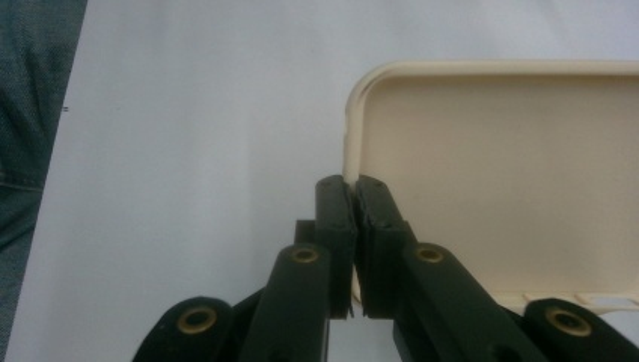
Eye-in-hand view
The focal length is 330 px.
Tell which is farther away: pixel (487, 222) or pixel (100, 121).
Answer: pixel (100, 121)
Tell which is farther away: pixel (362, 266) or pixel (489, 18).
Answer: pixel (489, 18)
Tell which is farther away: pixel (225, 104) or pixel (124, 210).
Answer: pixel (225, 104)
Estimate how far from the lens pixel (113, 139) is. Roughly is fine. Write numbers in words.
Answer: eighteen centimetres
